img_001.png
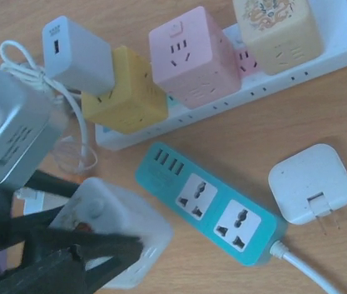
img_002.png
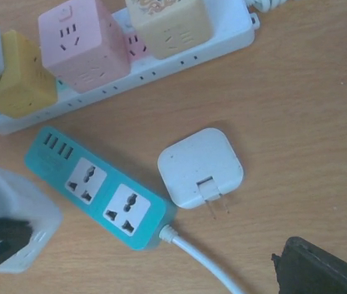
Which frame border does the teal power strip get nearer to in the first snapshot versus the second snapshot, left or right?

right

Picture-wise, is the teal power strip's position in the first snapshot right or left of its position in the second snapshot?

right

